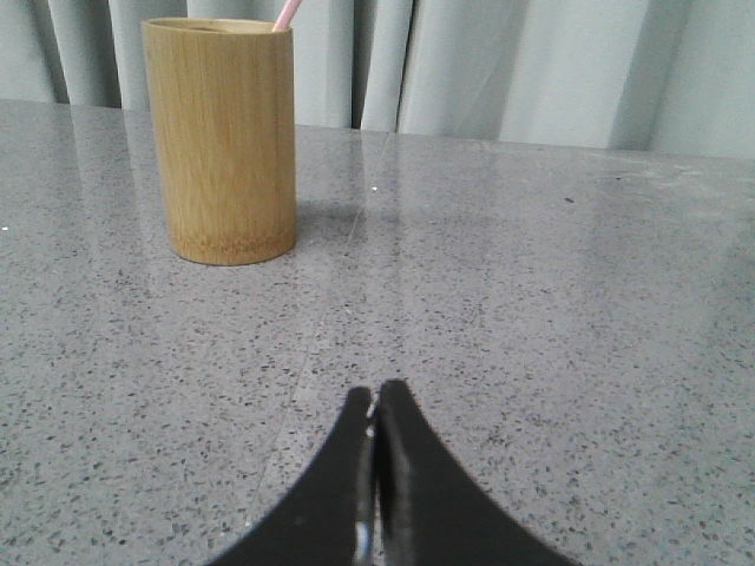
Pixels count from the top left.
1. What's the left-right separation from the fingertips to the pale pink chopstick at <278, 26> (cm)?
5.5 to the left
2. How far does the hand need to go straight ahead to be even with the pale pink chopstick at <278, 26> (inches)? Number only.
9.5
